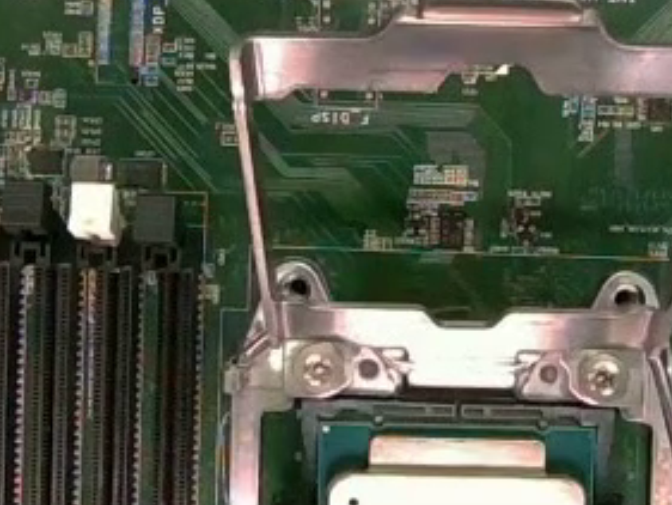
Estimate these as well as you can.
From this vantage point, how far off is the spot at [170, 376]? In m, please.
~0.164m

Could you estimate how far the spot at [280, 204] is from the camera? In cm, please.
~16.4cm

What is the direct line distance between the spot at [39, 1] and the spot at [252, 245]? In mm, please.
~56mm

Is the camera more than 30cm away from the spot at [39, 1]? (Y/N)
N

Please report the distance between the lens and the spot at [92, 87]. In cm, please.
~16.6cm

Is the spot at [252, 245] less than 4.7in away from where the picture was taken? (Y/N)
N

